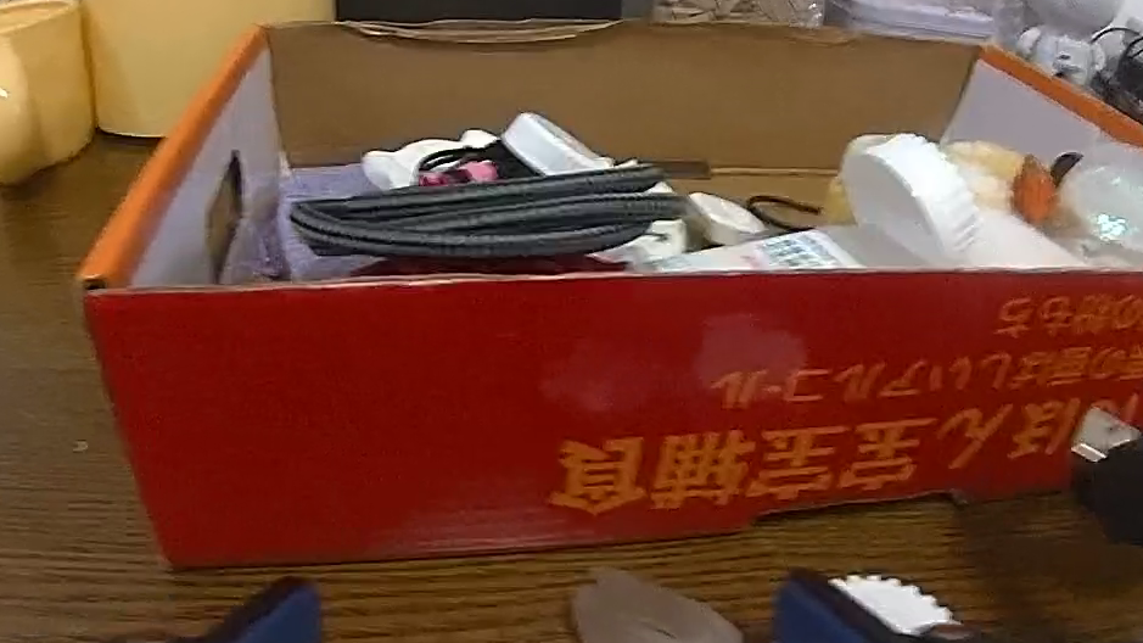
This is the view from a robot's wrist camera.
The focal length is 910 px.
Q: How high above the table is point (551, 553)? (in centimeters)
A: 0.0
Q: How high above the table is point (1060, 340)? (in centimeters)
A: 5.4
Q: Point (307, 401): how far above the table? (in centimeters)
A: 4.8
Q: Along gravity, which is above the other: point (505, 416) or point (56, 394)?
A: point (505, 416)
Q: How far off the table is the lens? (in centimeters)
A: 14.6
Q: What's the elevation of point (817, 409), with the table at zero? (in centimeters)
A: 3.9
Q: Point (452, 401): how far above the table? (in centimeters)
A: 4.7
